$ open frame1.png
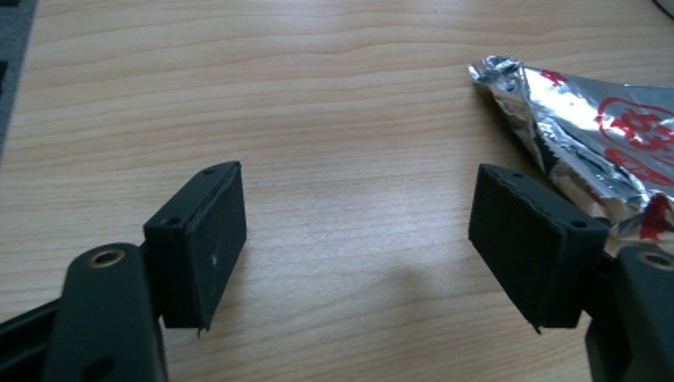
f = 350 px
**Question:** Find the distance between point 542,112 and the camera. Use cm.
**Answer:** 13.0

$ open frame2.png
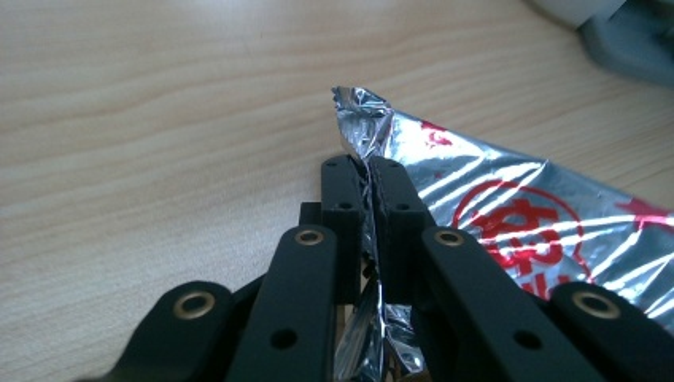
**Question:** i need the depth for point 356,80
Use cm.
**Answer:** 16.8

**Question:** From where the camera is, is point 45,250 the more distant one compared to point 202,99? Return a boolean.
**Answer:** false

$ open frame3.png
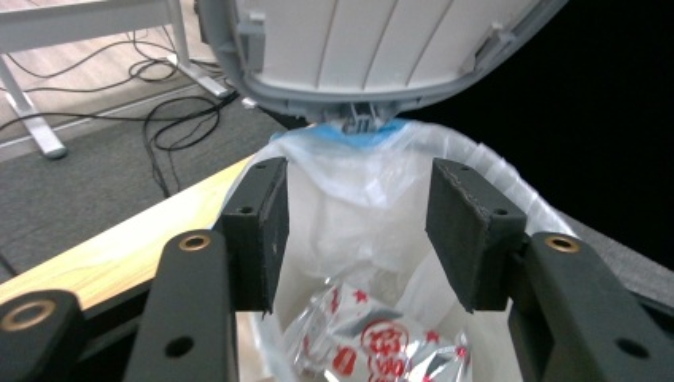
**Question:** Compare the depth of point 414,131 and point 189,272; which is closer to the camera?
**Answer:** point 189,272

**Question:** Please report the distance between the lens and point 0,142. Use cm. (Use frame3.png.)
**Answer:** 134.1

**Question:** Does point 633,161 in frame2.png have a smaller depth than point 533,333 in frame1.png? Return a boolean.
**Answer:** false

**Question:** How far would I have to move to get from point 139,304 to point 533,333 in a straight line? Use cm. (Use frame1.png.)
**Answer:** 12.0

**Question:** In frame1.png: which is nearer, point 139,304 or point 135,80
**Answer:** point 139,304

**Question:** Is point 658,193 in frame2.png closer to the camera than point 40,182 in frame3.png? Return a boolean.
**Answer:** true

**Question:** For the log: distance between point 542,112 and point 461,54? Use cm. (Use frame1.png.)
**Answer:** 7.0

